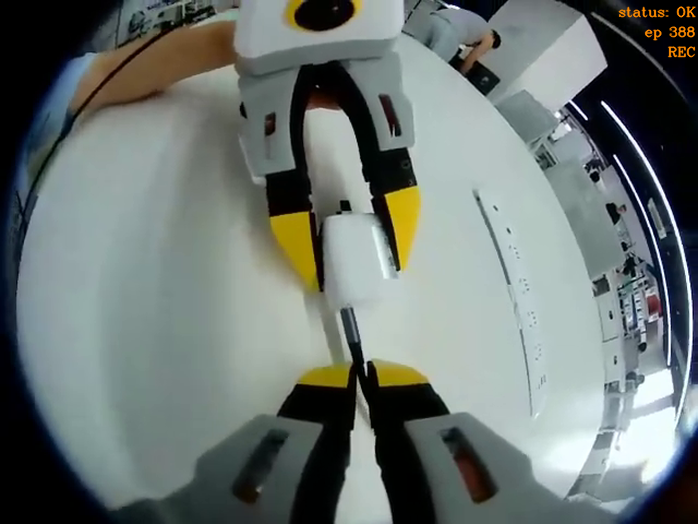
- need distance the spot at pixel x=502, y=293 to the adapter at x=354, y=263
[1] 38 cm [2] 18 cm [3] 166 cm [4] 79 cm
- 2
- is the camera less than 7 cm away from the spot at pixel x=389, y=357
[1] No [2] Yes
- 1
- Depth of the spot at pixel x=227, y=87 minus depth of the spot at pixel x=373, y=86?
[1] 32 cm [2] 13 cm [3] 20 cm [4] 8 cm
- 4
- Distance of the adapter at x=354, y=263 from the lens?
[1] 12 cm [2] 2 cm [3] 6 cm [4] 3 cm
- 1
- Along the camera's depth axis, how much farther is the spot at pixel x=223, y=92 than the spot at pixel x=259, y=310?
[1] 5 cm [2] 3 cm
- 1
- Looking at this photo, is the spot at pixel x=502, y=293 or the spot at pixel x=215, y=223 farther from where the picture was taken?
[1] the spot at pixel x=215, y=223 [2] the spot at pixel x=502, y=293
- 2
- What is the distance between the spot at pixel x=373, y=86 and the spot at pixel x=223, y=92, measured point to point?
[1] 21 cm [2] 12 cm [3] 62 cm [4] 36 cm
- 1
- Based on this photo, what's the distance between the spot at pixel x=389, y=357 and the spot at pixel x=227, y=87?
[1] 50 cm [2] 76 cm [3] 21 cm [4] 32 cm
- 4
